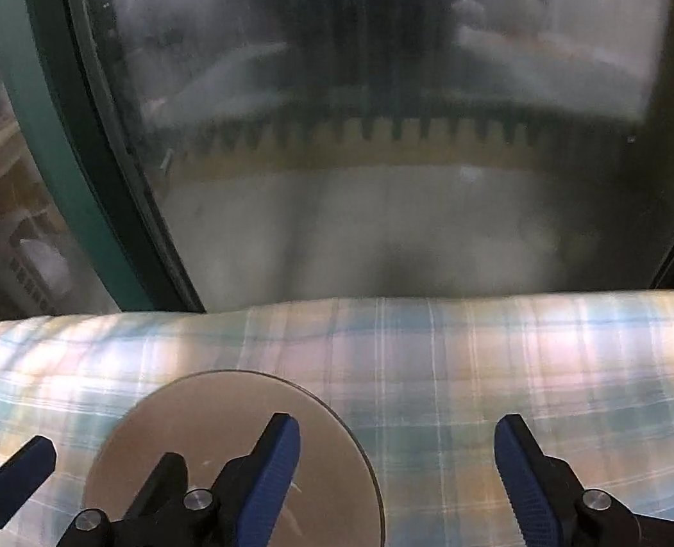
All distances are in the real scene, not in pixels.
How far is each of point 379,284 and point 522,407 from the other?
0.34 metres

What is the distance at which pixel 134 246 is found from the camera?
0.43 meters

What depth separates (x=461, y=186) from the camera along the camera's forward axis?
405mm

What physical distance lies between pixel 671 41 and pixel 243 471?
1.548 ft

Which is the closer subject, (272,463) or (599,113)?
(272,463)

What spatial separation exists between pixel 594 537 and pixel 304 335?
0.21 metres

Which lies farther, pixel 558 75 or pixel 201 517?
pixel 558 75

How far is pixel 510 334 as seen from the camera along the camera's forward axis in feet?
0.75

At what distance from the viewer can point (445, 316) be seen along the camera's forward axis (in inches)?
9.49

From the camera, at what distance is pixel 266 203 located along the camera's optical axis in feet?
1.45

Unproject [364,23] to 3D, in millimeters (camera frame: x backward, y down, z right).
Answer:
(-291, -217, 15)

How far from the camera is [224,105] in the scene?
0.35 metres

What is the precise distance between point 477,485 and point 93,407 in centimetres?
25.2

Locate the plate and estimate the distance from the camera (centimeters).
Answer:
(329, 498), 12.8 centimeters

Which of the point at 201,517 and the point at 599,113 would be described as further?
the point at 599,113

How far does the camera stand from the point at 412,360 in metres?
0.23

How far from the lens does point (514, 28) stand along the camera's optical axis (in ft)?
0.90

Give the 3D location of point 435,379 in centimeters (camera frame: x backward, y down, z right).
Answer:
(-21.7, 6.1, 5.6)
